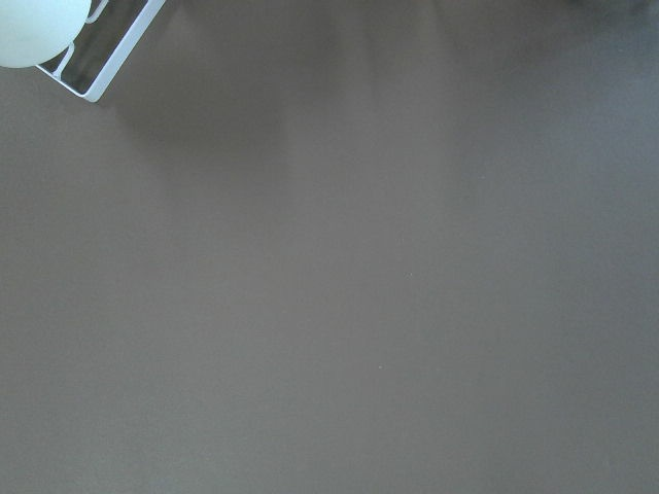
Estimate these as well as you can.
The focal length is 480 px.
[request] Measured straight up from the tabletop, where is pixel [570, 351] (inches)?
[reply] Measured up from the tabletop, pixel [570, 351] is at 0.0 inches.
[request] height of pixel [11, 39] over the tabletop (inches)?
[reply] Pixel [11, 39] is 3.7 inches above the tabletop.
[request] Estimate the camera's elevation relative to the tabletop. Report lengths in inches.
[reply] The camera is 12.6 inches above the tabletop.
